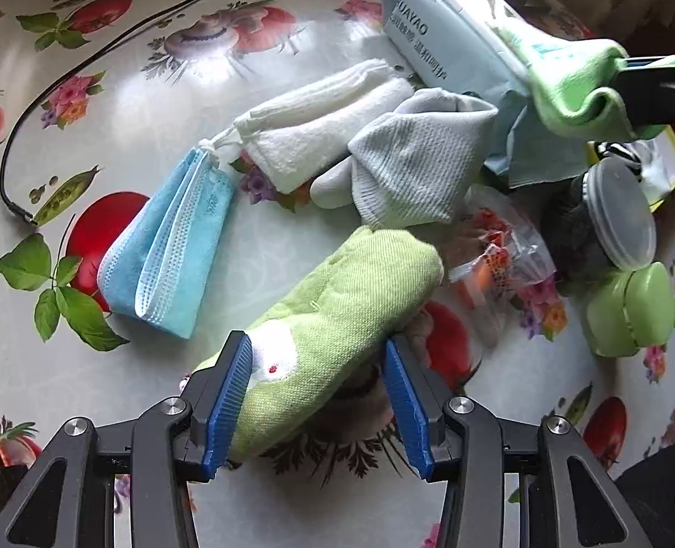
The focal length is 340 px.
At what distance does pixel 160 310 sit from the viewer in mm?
124

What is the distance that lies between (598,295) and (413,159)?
159 millimetres

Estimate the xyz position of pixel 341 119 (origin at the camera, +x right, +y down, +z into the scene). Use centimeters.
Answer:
(0.3, -8.1, 16.6)

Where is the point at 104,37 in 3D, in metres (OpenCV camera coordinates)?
(-0.192, -0.196, 0.181)

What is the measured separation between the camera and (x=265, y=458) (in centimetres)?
14.7

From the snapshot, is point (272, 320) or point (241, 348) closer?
point (241, 348)

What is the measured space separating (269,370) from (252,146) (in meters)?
0.111

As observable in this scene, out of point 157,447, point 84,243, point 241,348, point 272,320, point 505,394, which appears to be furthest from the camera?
point 505,394

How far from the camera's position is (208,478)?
65 millimetres

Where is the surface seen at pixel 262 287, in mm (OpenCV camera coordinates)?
(-37, 7, 164)

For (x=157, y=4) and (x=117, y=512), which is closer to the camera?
(x=117, y=512)

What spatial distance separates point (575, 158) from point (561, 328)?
11.6cm

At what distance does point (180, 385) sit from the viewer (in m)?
0.146

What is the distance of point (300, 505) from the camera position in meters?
0.144

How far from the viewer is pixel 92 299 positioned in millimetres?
147

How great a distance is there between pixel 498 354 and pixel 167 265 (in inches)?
6.97

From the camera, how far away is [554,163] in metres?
0.178

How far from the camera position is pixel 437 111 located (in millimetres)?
148

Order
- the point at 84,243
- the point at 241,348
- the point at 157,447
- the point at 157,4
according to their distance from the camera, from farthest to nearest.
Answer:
1. the point at 157,4
2. the point at 84,243
3. the point at 241,348
4. the point at 157,447

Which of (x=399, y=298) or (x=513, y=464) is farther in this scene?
(x=399, y=298)

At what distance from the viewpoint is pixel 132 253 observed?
13.4 cm

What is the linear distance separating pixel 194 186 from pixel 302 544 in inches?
7.59
